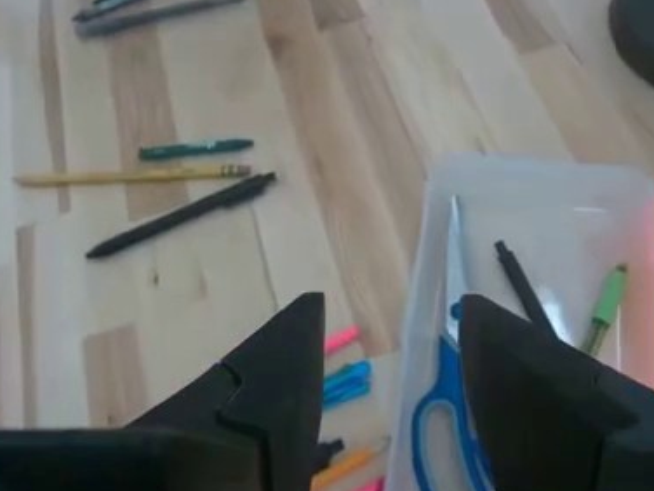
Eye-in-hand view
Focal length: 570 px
Query: If the image were cropped to keep only x < width / 2, would the black pen at column 520, row 279 be cut out?
Result: yes
Query: If this photo were rotated 90 degrees counterclockwise, would the green pen at column 604, row 305 end up nearer the top or bottom?
Result: top
Query: In normalised coordinates running from -1 at the right edge to +1 at the left edge, is the green pen at column 604, row 305's horizontal coordinate positive or negative?
Result: negative
Query: After a pan to centre the black pen at column 520, row 279 that stops halfway, on which side of centre does the black pen at column 520, row 279 remain, right or left?
Result: right
